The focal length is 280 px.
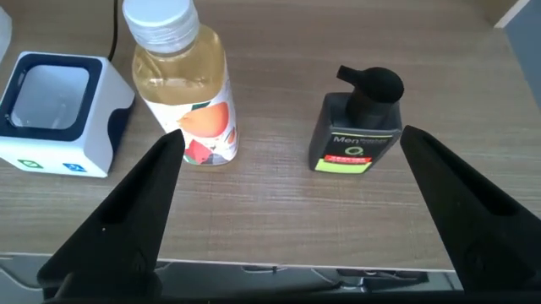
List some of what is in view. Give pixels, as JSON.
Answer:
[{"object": "pump bottle", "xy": [359, 122]}, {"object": "juice bottle", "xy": [183, 84]}]

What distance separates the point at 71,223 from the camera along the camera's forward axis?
0.842 ft
